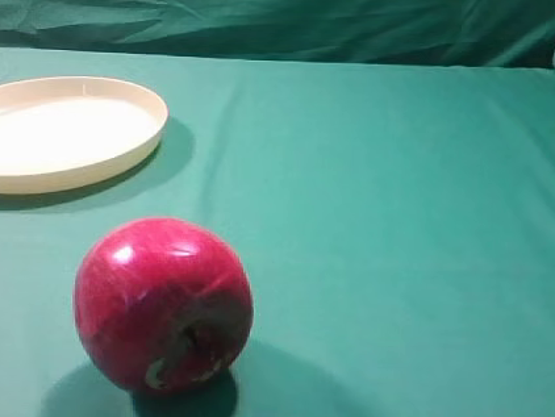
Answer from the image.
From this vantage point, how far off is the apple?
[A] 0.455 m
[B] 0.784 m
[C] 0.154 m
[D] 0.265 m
D
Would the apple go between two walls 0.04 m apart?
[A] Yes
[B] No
B
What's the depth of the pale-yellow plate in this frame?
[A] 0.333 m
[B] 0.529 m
B
